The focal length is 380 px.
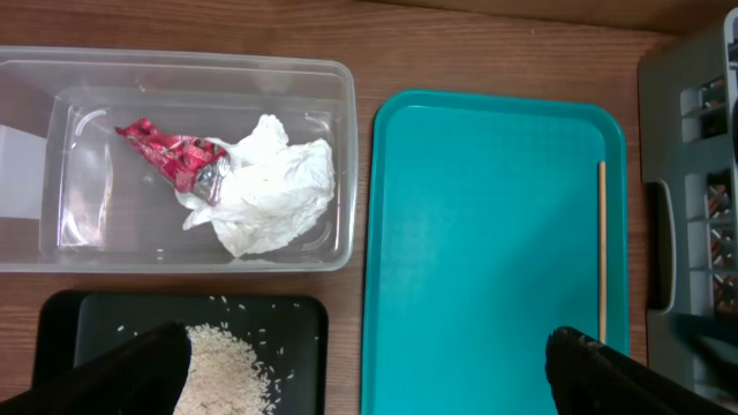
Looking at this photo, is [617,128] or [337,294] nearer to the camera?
[337,294]

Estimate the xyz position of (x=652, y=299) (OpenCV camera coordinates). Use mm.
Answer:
(340, 109, 448)

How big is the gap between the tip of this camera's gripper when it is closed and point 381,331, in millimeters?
332

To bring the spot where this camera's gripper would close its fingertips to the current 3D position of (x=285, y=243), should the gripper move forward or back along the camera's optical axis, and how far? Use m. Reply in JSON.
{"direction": "forward", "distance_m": 0.297}

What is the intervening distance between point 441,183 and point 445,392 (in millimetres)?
233

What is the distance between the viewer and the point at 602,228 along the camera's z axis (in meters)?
0.444

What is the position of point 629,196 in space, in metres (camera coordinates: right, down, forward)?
(0.319, -0.015, 0.458)

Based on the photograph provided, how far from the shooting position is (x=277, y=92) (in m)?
0.399

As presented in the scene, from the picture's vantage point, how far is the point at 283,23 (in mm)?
439

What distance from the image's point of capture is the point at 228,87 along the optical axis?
385 mm

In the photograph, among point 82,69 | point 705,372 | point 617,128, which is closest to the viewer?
point 82,69

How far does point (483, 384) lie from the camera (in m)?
0.417

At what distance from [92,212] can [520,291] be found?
478 millimetres

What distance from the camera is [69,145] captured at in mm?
393

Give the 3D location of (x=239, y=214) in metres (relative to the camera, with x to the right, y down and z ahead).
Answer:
(-0.133, 0.006, 0.380)

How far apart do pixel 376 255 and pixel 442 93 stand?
0.200 metres

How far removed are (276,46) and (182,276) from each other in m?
0.279

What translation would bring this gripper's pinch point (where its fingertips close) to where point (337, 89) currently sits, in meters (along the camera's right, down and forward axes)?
(-0.031, -0.150, 0.268)

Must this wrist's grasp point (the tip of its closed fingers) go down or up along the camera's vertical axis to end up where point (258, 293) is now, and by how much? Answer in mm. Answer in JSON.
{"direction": "down", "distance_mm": 58}

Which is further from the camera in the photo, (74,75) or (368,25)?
(368,25)

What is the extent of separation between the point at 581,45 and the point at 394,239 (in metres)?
0.345

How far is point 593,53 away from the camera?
18.63 inches

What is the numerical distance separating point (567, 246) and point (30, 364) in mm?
591

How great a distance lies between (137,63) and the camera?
32.0cm

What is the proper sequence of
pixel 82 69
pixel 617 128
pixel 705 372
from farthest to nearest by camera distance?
pixel 617 128
pixel 705 372
pixel 82 69

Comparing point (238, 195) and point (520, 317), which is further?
point (520, 317)

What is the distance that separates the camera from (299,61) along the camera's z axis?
329mm
